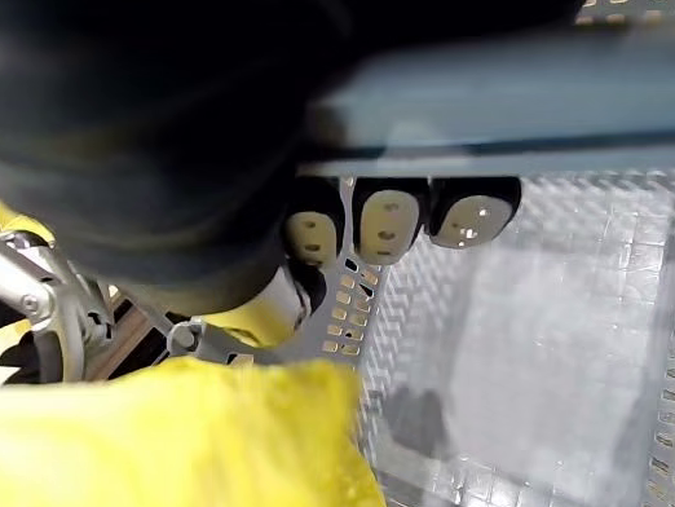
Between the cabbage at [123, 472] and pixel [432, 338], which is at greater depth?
pixel [432, 338]
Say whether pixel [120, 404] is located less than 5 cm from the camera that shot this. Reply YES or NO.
NO
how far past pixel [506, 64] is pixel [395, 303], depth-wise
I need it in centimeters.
31.4 cm
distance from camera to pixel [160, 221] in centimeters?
6.2 cm
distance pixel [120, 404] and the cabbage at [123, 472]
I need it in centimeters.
1.8 cm
